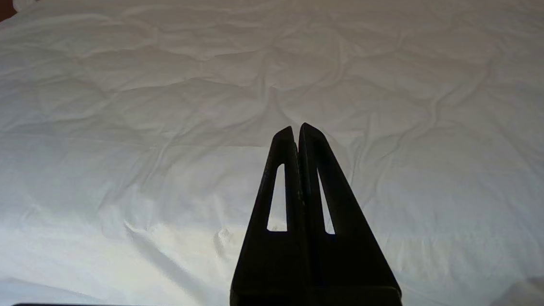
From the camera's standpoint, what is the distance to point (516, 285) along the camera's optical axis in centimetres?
39.5

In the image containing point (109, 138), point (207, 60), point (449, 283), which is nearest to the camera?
point (449, 283)

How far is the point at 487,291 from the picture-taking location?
39.0 centimetres

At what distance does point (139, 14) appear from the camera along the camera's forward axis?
879 millimetres

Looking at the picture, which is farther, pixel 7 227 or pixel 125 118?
pixel 125 118

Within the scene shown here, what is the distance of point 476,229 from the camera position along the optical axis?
1.309 feet

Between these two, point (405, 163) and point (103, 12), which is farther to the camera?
point (103, 12)

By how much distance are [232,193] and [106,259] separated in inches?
7.43

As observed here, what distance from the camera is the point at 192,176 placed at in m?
0.447

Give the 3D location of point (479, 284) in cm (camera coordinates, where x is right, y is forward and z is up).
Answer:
(25.7, 38.8, -16.3)

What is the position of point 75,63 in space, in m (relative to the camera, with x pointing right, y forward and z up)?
(-0.439, 0.686, 0.200)

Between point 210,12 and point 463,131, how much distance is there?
72.4 cm

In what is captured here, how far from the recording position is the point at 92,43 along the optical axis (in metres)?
0.755

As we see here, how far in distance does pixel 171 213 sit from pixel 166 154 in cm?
10.1

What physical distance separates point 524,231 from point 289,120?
1.164ft

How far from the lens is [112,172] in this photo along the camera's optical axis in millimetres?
458

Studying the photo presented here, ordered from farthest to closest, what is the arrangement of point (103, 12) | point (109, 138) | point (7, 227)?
1. point (103, 12)
2. point (109, 138)
3. point (7, 227)

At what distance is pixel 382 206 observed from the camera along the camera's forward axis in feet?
1.365

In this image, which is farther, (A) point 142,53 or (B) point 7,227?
(A) point 142,53

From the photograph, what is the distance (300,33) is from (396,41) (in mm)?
231

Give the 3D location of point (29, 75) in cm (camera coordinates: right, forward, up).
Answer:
(-51.5, 65.0, 16.5)

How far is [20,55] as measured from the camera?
715 mm

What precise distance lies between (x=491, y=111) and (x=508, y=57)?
0.233 metres
